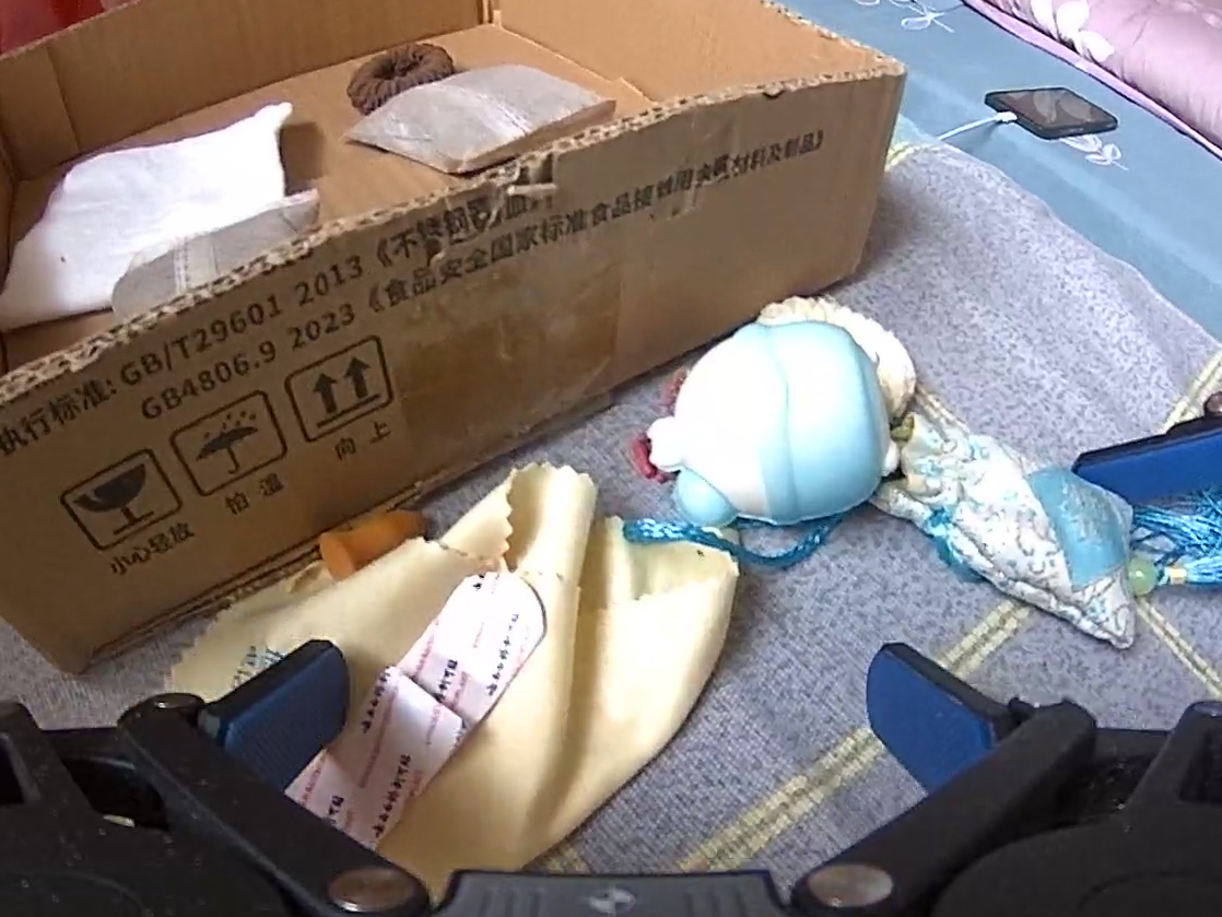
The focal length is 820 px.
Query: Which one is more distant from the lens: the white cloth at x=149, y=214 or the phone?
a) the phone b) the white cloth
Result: a
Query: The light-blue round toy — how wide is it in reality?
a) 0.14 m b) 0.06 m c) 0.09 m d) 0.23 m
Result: b
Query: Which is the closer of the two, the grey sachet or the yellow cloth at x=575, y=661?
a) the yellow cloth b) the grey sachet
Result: a
